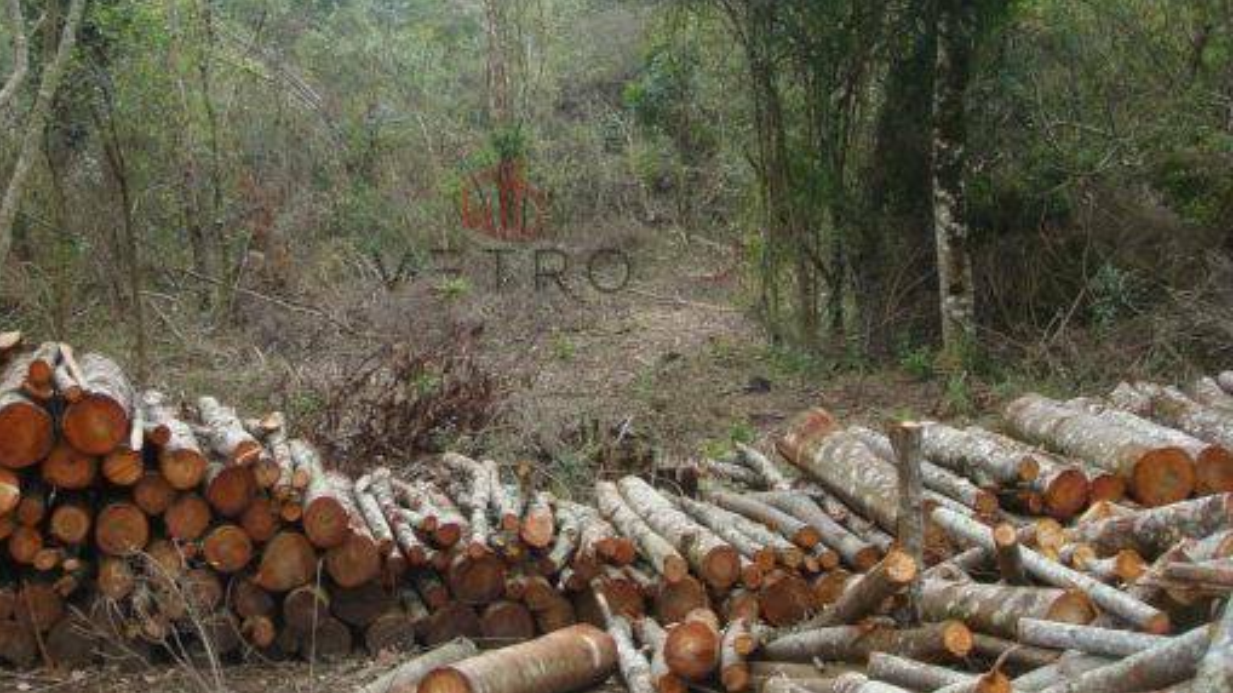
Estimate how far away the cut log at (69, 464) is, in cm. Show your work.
Edge pixels: (46, 457), (94, 483)
True size ≈ 23.0 cm
Size in the image = √((94 - 46)² + (483 - 457)²) = 55 px
Focal length ≈ 1410 px
Depth = focal length × true size / size in the image = 1410 × 23.0 / 55 = 589.6 cm
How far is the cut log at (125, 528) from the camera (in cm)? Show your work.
Edge pixels: (94, 527), (150, 527)
True size ≈ 23.4 cm
Size in the image = 150 - 94 = 56 px
Depth = focal length × true size / size in the image = 1410 × 23.4 / 56 = 589.2 cm
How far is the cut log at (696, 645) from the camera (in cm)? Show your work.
Edge pixels: (697, 609), (697, 682)
True size ≈ 27.0 cm
Size in the image = 682 - 609 = 73 px
Depth = focal length × true size / size in the image = 1410 × 27.0 / 73 = 521.5 cm
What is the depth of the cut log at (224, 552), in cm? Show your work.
Edge pixels: (200, 548), (253, 548)
True size ≈ 22.6 cm
Size in the image = 253 - 200 = 53 px
Depth = focal length × true size / size in the image = 1410 × 22.6 / 53 = 601.2 cm
